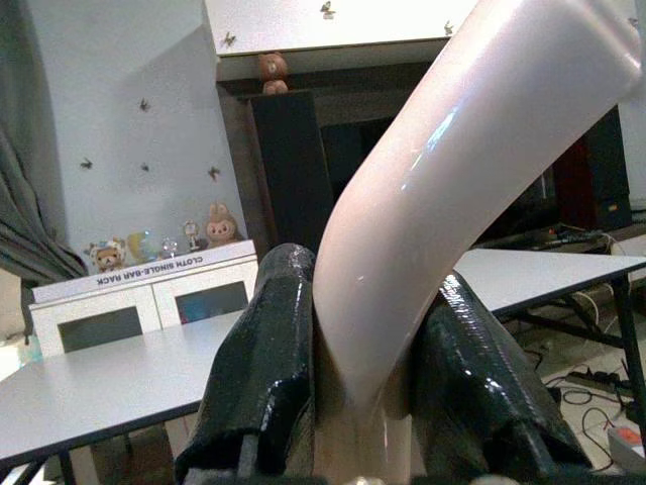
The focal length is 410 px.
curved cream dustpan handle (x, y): (x=454, y=182)
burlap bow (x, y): not in view
